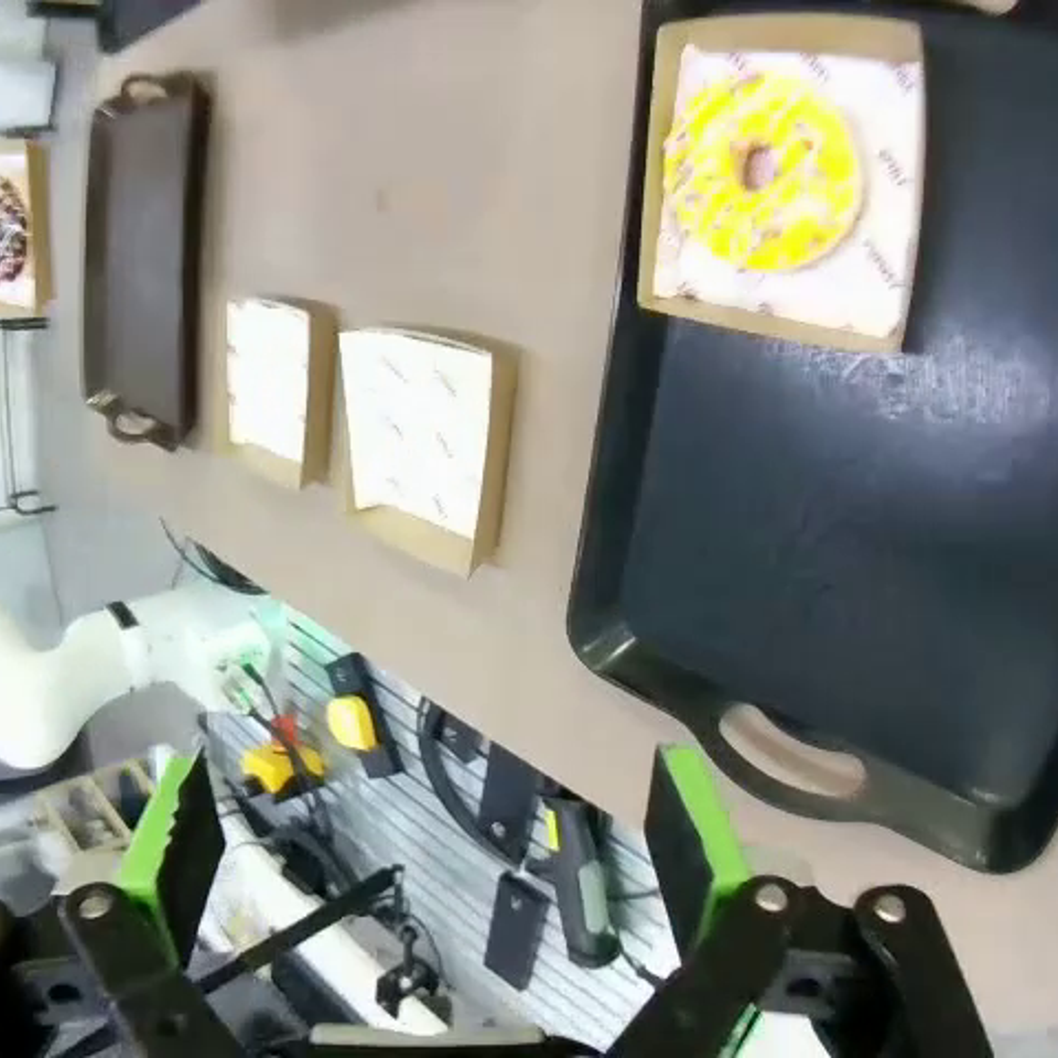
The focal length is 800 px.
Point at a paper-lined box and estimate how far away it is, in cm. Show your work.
Position in the image: (428, 397)
Edges: (410, 551), (430, 336)
Apparent size = sqrt((430 - 410)^2 + (551 - 336)^2) = 216 px
Physical size ≈ 15.0 cm
Distance from the camera = focal length * physical size / apparent size = 800 * 15.0 / 216 = 55.6 cm
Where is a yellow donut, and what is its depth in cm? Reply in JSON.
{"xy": [772, 225], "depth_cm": 29.8}
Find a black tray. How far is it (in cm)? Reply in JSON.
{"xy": [856, 545], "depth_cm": 33.5}
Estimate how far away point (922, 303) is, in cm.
28.7
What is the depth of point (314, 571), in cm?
67.8
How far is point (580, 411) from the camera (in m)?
0.445
